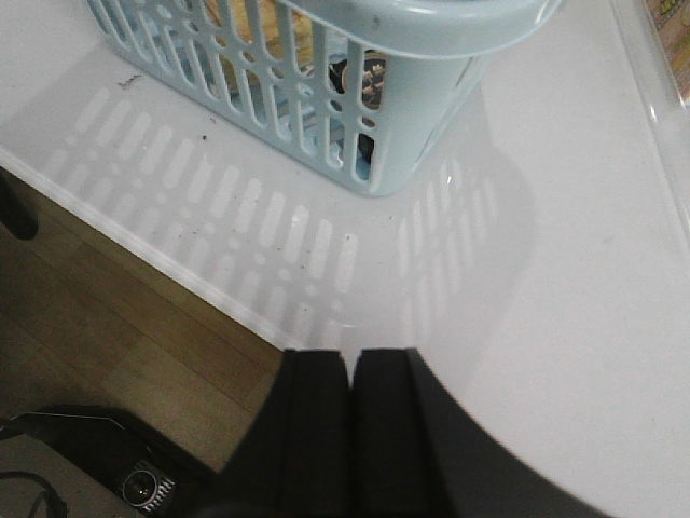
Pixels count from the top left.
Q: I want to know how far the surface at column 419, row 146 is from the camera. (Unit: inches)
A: around 12.1 inches
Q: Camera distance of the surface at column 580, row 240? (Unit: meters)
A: around 0.366 meters
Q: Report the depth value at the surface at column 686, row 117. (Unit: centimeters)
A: around 41.9 centimeters
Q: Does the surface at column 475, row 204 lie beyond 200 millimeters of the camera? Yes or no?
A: yes
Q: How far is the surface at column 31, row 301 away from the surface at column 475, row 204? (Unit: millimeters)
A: around 1069 millimeters
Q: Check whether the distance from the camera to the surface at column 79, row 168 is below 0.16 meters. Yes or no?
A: no
